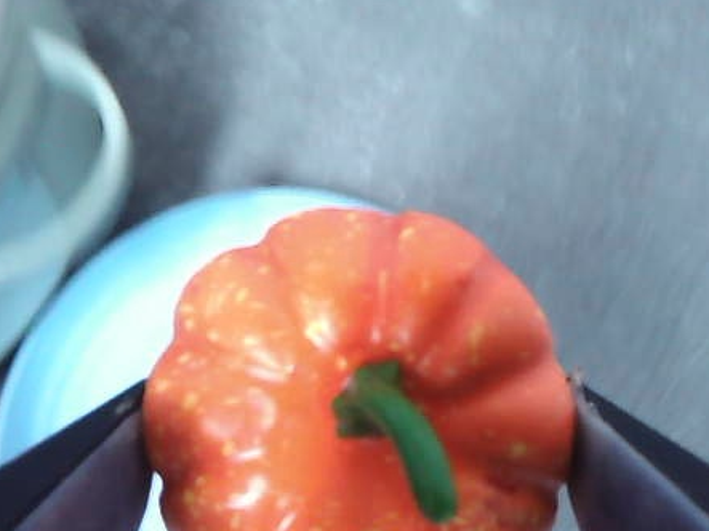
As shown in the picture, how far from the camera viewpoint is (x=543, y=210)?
337 mm

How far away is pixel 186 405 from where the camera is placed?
0.107 m

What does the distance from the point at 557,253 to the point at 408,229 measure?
0.228 meters

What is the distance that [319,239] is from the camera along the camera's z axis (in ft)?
0.388

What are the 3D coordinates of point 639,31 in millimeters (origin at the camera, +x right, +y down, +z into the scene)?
(147, -121, 373)

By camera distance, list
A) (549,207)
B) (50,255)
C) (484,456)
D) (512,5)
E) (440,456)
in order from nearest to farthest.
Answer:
(440,456), (484,456), (50,255), (549,207), (512,5)

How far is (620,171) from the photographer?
34.9 cm

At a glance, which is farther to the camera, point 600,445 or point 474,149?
point 474,149

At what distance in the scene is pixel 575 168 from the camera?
1.135 ft

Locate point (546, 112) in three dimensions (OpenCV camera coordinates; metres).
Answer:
(0.094, -0.075, 0.352)

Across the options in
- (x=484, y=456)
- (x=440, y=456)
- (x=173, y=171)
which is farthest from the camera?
(x=173, y=171)

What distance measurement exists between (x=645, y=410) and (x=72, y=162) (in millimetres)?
253

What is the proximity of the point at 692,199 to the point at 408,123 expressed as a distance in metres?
0.143

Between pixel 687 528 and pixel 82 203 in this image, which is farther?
pixel 82 203

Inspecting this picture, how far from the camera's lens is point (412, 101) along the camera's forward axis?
1.129 feet

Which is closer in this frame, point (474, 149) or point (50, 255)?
point (50, 255)

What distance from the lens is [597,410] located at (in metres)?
0.118

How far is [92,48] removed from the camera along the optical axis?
32.8 cm

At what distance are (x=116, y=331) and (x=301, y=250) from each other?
0.195 m

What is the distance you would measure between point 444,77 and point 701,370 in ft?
0.593

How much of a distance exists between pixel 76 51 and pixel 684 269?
0.277 meters

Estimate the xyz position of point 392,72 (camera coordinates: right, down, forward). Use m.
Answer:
(0.019, -0.093, 0.347)

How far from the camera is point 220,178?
32.0 cm
